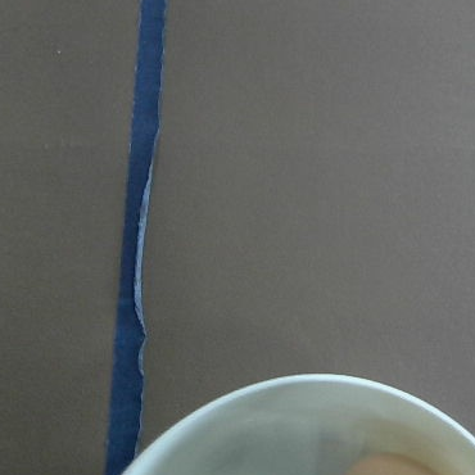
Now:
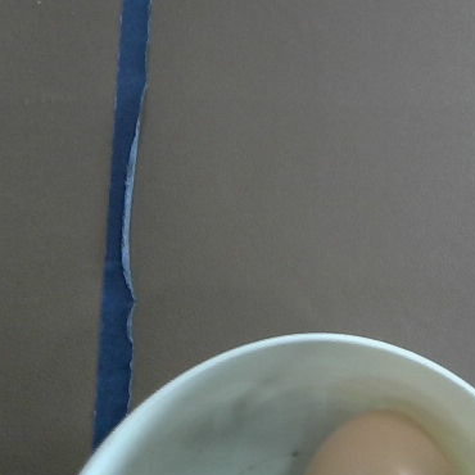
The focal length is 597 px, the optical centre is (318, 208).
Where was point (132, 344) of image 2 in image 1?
[143, 377]
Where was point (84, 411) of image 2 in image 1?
[97, 440]
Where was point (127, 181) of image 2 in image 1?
[140, 222]
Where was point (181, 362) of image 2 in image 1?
[189, 394]
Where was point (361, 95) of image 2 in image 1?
[359, 141]
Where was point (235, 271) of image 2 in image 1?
[240, 308]
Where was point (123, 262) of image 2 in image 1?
[136, 299]
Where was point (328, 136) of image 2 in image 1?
[327, 180]
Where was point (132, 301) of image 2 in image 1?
[144, 335]
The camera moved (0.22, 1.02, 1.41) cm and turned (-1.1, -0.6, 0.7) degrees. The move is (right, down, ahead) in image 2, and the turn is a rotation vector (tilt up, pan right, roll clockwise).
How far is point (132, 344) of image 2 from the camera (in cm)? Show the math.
In image 1: (143, 377)
Lens distortion: small
Corrected for the turn = (143, 377) rotated by (1.1, 0.6, -0.7) degrees = (153, 366)
Parallax in y = 366 − 344 = 22 px
Pixels from centre = 366 − 208 = 158 px
Depth = (focal length × move down − pixels from centre × move ahead) / parallax = (597 × 1.02 − 158 × 1.41) / 22 = (608.94 − 222.78) / 22 = 386.16 / 22 = 17.6 cm
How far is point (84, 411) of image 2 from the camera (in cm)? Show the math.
In image 1: (97, 440)
Lens distortion: small
Corrected for the turn = (97, 440) rotated by (1.1, 0.6, -0.7) degrees = (108, 429)
Parallax in x = 108 − 84 = 24 px
Pixels from centre = 108 − 318 = -210 px
Depth = (focal length × move right − pixels from centre × move ahead) / parallax = (597 × 0.22 − (-210) × 1.41) / 24 = (131.34 − (-296.1)) / 24 = 427.44 / 24 = 17.8 cm
